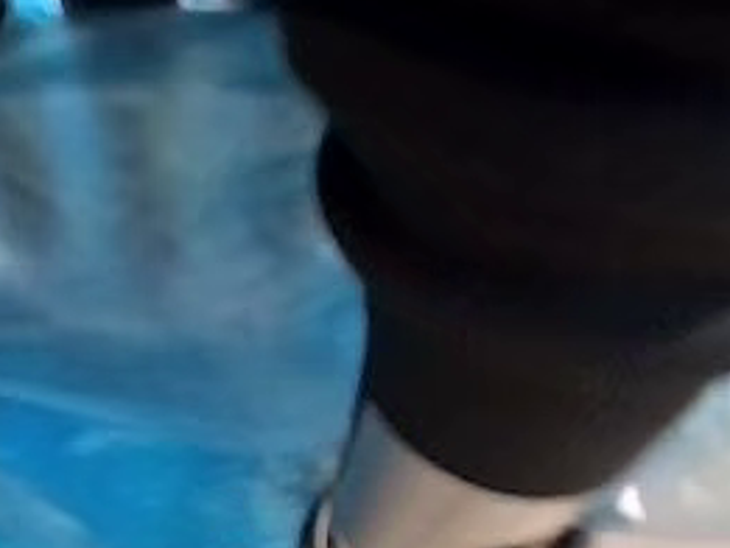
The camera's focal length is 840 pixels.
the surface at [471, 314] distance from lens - 6.3cm
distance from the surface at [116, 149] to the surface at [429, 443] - 10.5cm
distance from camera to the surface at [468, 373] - 7.0cm
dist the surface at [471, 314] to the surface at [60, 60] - 12.0cm
